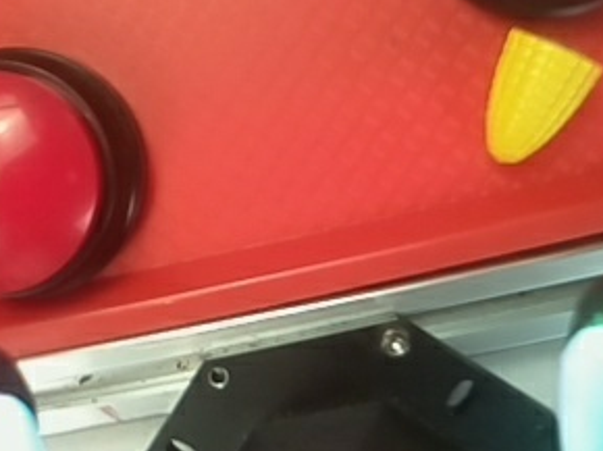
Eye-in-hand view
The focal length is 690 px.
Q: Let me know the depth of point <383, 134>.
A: 0.237 m
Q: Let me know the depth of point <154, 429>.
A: 0.251 m
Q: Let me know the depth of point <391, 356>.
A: 0.229 m
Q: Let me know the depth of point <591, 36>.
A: 0.232 m
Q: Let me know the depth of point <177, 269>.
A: 0.242 m
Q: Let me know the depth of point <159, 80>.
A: 0.235 m
